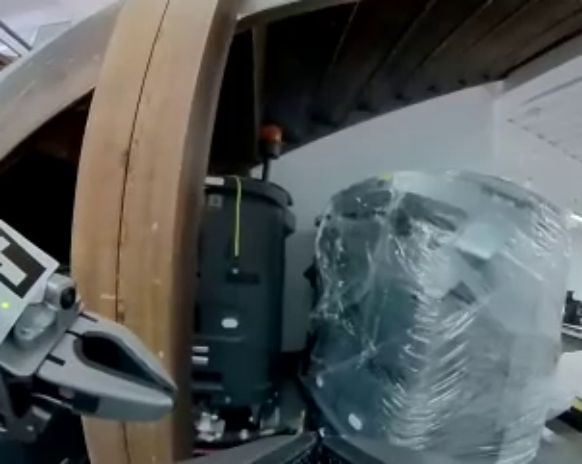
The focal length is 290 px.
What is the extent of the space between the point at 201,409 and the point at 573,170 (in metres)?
5.225

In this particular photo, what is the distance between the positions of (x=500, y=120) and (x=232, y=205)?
8.394ft

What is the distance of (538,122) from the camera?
2.621 metres

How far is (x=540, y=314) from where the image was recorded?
0.566 meters

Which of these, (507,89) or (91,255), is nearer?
(91,255)

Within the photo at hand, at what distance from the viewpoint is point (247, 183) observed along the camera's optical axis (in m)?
0.943

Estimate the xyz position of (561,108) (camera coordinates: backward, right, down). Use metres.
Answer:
(-2.194, 2.624, -1.389)

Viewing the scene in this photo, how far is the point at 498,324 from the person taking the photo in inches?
21.14

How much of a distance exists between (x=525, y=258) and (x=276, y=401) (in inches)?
43.23

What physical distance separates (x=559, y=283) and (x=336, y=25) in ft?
3.349

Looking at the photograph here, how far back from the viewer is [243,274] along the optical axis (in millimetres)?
958

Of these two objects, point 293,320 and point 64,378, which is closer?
point 64,378

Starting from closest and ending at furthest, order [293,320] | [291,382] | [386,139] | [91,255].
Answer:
[91,255], [291,382], [293,320], [386,139]

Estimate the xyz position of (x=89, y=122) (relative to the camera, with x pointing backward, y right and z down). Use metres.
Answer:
(-0.379, -0.286, -0.165)

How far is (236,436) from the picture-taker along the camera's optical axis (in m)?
0.897

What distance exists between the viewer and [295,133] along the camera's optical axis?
1.706 meters

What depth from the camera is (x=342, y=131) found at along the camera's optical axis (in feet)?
6.103

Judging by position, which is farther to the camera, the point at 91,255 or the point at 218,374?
the point at 218,374

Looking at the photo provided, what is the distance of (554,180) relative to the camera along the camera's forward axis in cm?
314.9

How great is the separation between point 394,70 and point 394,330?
1.273 m

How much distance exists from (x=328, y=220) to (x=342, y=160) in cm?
106.9

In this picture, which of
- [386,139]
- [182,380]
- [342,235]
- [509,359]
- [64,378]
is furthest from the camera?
[386,139]

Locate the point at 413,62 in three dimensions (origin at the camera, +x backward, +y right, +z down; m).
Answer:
(-1.292, 0.566, -0.846)
